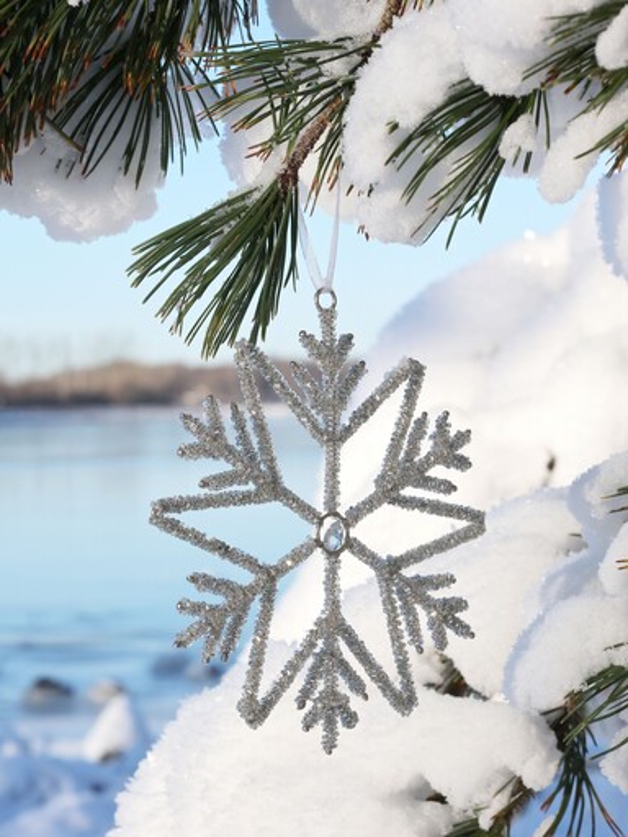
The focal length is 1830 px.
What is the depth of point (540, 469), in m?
0.733
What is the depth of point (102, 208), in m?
0.571
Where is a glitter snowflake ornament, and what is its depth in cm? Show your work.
Position in the image: (331, 530)
Endpoints: (321, 291), (327, 749)
Size in pixels = √((327 − 321)² + (749 − 291)²) = 458 px
True size ≈ 12.7 cm
Distance = focal length × true size ÷ size in pixels = 1830 × 12.7 ÷ 458 = 50.7 cm
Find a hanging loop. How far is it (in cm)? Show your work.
Position in the image: (309, 250)
Endpoints: (318, 304), (339, 175)
Size in pixels = √((339 − 318)² + (304 − 175)²) = 131 px
True size ≈ 3.7 cm
Distance = focal length × true size ÷ size in pixels = 1830 × 3.7 ÷ 131 = 51.7 cm
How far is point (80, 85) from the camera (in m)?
0.558
